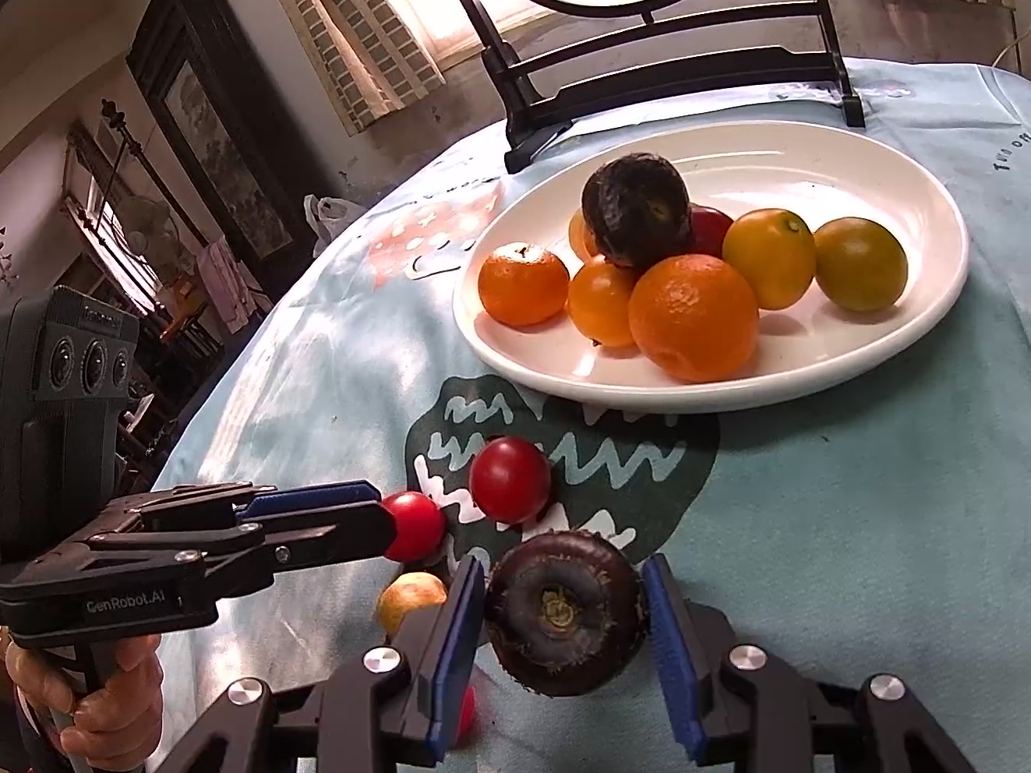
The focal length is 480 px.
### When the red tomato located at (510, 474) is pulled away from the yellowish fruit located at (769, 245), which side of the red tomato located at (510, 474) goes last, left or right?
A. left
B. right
B. right

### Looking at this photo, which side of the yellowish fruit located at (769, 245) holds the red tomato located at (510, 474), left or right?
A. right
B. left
B. left

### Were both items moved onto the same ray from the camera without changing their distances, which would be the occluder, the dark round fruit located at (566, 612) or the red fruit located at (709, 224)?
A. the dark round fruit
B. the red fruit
A. the dark round fruit

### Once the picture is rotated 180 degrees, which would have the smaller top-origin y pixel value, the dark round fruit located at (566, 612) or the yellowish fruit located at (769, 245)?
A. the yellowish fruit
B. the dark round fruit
B. the dark round fruit

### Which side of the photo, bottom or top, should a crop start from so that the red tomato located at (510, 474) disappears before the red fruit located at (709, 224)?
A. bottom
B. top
A. bottom

